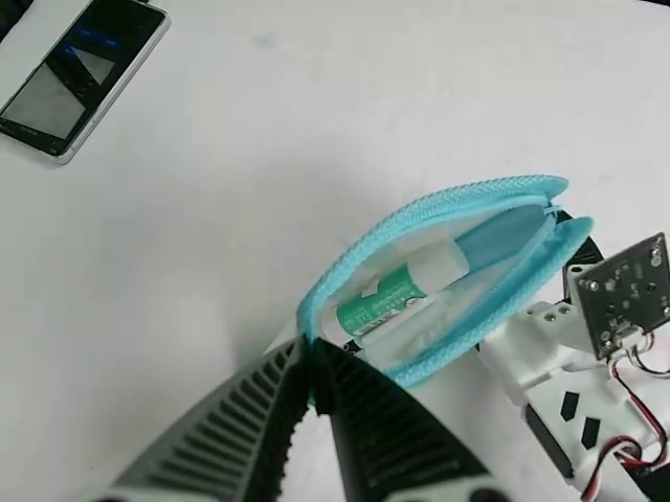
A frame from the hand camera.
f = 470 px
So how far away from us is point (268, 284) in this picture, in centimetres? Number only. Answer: 31.3
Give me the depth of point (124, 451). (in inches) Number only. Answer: 11.8
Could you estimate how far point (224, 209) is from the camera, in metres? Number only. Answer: 0.326
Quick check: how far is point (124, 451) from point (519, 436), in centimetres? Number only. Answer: 24.4
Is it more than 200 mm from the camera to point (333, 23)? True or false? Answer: true
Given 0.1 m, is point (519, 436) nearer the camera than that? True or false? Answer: false
